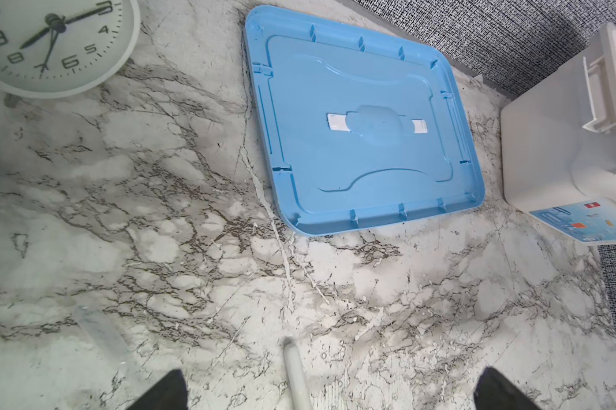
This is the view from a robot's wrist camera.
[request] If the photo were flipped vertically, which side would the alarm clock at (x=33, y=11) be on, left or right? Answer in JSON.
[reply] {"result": "left"}
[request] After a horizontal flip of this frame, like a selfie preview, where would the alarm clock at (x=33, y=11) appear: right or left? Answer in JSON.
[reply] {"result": "right"}
